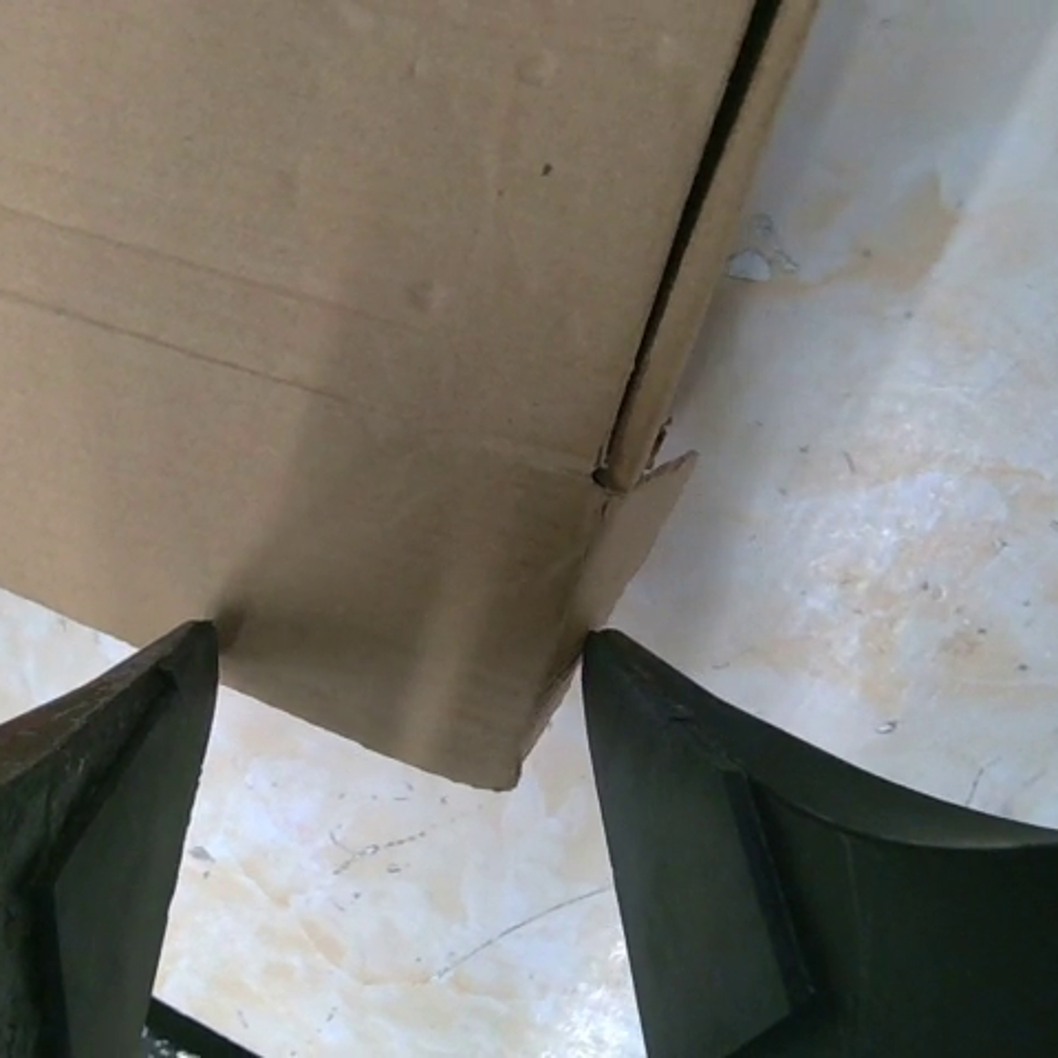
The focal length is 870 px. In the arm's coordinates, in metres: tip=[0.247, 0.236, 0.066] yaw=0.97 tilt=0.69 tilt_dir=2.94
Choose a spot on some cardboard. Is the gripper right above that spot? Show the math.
Cardboard: at (232, 309)
Going straight down, the gripper lands at: (390, 653)
Offset right in the picture ~ -0.020 m
Offset up in the picture ~ 0.057 m
Picture right, in the arm's axes = (cos(yaw), sin(yaw)) = (cos(0.97), sin(0.97)) = (0.565, 0.825)
Picture up, in the arm's axes = (-sin(yaw), cos(yaw)) = (-0.825, 0.565)
Move = offset right * picture right + offset up * picture up = -0.020 * (0.565, 0.825) + 0.057 * (-0.825, 0.565) = (-0.058, 0.016) m
Target = tip + move = (0.247, 0.236) + (-0.058, 0.016) = (0.189, 0.252) m
Distance to move = sqrt((-0.058)**2 + 0.016**2) = 0.060 m
Lined up (within 0.02 m)? 0.060 >= 0.02, so no
